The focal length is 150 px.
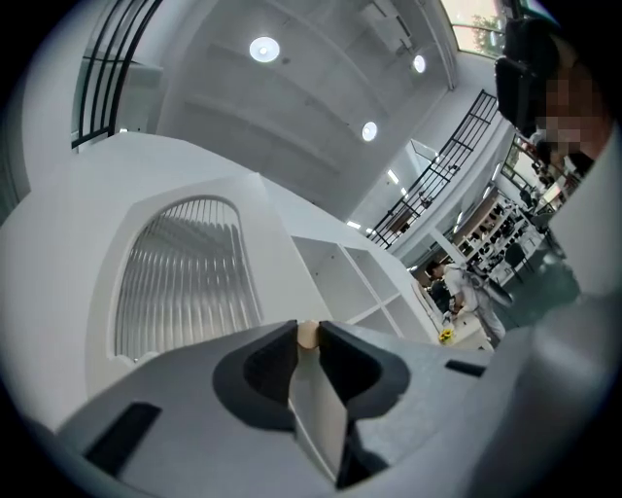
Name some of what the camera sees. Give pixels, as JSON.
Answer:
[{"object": "small tan knob", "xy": [307, 337]}]

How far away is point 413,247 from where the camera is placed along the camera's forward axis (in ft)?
12.420

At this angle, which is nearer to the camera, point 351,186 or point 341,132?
point 341,132

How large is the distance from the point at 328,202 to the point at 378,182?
2.163m

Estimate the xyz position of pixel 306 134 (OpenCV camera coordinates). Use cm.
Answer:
(-13.2, -341.9, 373.2)

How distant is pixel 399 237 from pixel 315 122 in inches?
169.22

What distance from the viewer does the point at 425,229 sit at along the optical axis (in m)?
3.566

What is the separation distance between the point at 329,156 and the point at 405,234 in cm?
353.4

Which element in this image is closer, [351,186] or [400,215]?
[400,215]

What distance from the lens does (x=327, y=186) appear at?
524.5 cm

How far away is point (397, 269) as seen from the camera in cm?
195.2

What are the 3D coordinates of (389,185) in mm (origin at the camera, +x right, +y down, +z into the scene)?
(3195, -2596, 5294)

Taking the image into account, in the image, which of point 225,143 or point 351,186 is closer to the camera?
point 225,143

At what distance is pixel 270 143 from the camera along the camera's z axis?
359.5cm

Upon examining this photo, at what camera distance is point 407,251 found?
3.872 m

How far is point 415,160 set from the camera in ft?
16.127

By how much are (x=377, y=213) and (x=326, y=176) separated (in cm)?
289.1

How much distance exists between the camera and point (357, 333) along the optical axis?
0.083 m
